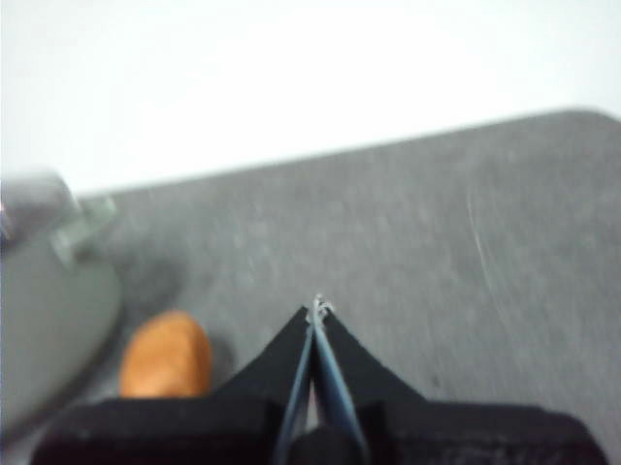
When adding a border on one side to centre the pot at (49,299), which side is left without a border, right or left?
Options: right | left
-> right
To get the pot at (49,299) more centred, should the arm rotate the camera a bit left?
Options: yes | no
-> yes
